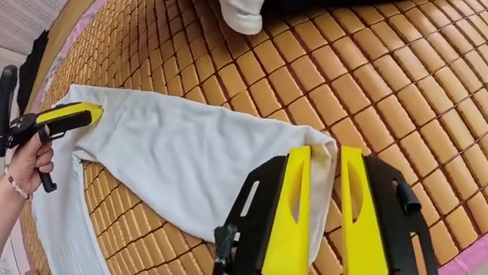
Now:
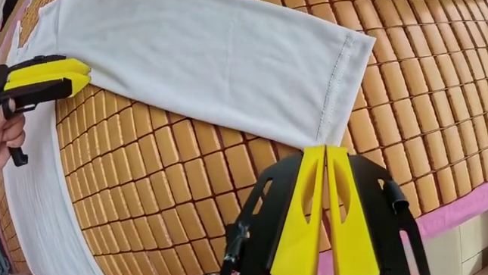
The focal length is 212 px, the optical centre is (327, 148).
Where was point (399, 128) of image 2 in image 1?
[413, 167]
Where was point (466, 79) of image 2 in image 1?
[475, 87]
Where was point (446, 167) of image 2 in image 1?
[476, 193]
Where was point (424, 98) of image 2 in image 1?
[433, 124]
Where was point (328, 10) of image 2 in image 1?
[308, 63]
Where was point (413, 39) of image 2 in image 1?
[404, 63]
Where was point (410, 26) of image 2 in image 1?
[398, 50]
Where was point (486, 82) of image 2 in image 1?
out of view
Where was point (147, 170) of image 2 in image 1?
[174, 253]
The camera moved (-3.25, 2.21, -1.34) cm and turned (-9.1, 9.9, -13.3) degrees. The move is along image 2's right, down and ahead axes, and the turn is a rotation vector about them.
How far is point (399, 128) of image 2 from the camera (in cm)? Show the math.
Same point in image 1: (413, 167)
Lens distortion: small
Corrected for the turn = (413, 167) rotated by (9.1, -9.9, 13.3) degrees = (370, 147)
Disparity in x = 370 - 399 = -29 px
Pixels from centre = 370 - 327 = 43 px
Depth = (focal length * move right - pixels from centre * move ahead) / disparity = (212 * (-3.25) - 43 * (-1.34)) / (-29) = (-689 - (-57.62)) / (-29) = -631.38 / (-29) = 21.8 cm
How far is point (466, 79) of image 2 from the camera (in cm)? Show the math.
Same point in image 1: (475, 87)
Lens distortion: too large to triangulate
Estimated depth ≈ 23.4 cm
